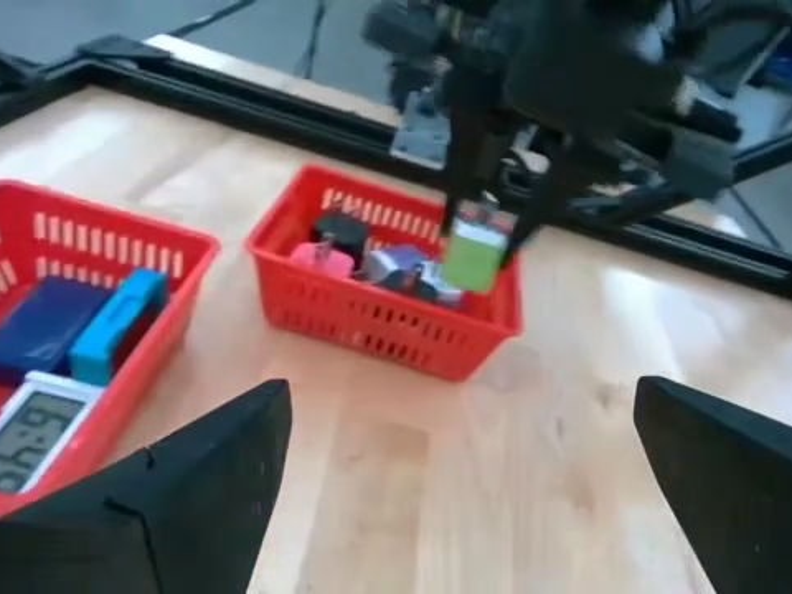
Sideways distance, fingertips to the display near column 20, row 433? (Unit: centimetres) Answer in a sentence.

In the left-right direction, the display near column 20, row 433 is displaced from the claw by 16.6 centimetres to the left.

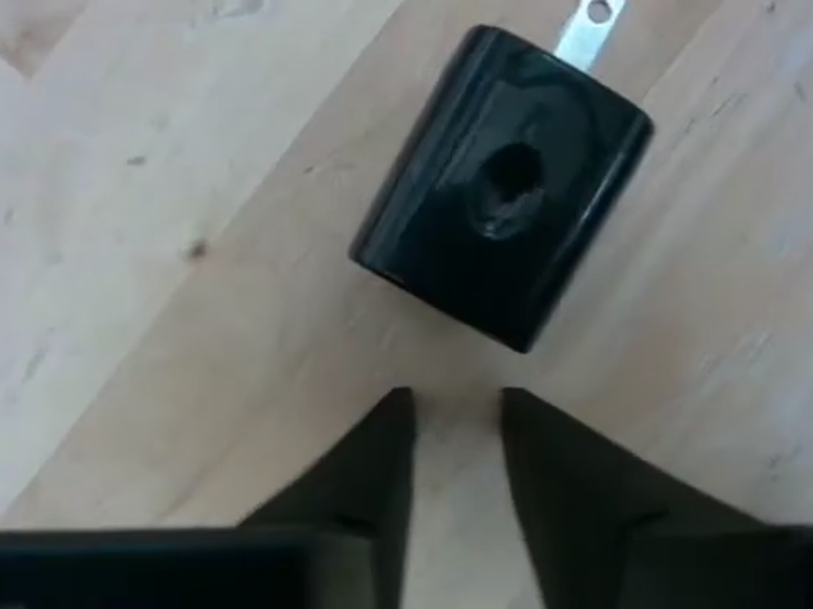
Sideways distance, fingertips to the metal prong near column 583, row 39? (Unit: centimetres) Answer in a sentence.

In the left-right direction, the metal prong near column 583, row 39 is displaced from the claw by 2.5 centimetres to the right.

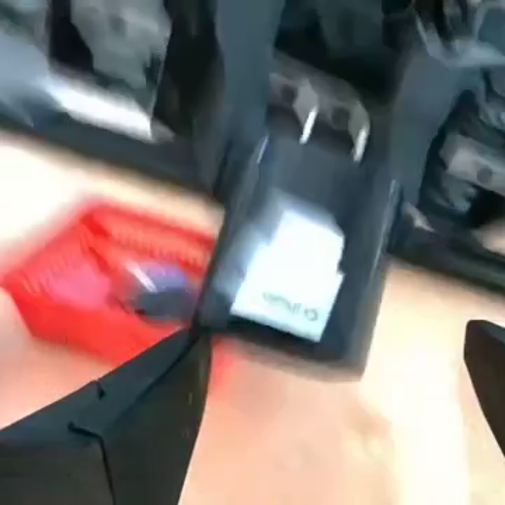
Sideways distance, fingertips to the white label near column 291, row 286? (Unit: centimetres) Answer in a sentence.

In the left-right direction, the white label near column 291, row 286 is displaced from the claw by 1.1 centimetres to the left.

